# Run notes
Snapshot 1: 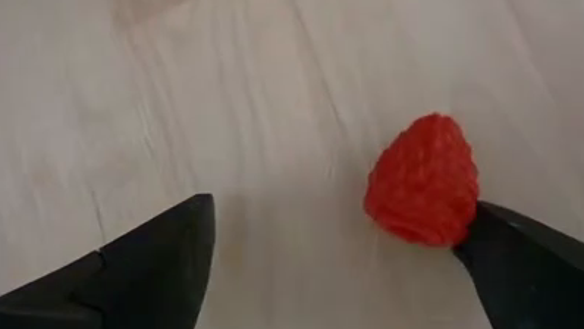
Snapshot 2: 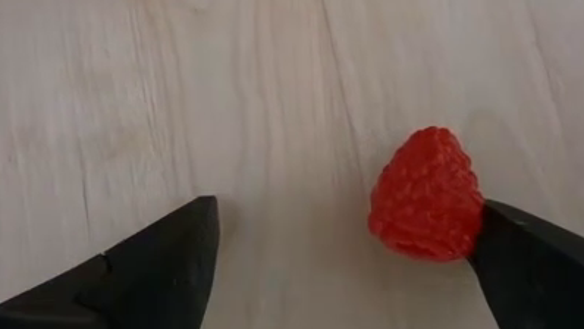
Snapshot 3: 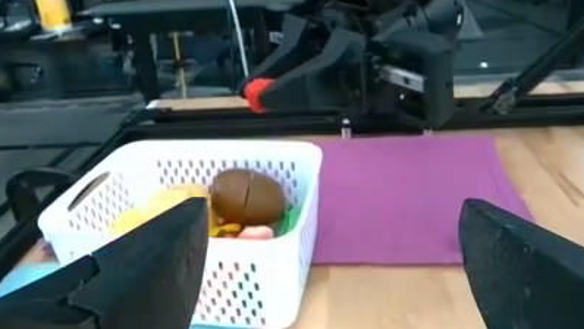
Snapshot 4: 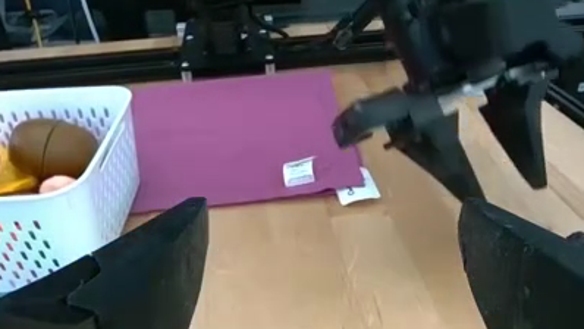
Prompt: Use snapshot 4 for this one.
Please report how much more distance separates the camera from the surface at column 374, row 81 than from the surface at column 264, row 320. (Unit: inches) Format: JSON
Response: {"estimate_in": 11.1}

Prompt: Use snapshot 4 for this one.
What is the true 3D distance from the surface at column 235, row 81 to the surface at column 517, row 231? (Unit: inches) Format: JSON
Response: {"estimate_in": 20.2}

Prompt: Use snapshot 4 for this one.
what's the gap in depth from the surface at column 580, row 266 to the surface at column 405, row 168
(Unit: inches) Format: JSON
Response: {"estimate_in": 13.8}

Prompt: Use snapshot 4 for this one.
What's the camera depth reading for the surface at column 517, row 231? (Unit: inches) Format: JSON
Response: {"estimate_in": 3.4}

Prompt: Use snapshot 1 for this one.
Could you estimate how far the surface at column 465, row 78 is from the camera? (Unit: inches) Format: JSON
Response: {"estimate_in": 4.0}

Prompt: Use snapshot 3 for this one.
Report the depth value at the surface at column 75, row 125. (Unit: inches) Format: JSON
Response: {"estimate_in": 116.8}

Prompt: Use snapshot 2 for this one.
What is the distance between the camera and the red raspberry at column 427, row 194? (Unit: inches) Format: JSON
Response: {"estimate_in": 3.6}

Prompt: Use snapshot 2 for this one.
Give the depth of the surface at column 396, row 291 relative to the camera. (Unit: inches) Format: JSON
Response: {"estimate_in": 4.1}

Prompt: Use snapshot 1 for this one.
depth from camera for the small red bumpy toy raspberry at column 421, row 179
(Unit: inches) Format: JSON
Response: {"estimate_in": 3.5}

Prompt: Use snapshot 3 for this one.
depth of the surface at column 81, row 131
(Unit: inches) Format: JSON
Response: {"estimate_in": 113.3}

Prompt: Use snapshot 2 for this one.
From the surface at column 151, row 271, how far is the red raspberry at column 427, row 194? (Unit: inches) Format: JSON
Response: {"estimate_in": 2.0}

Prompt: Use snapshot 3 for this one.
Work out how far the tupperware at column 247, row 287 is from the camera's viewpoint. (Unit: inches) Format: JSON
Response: {"estimate_in": 12.6}

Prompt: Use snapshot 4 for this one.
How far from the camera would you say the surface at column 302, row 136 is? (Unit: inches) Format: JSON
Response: {"estimate_in": 18.3}

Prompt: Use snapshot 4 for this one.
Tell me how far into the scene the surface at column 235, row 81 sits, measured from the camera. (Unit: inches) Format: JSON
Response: {"estimate_in": 22.6}

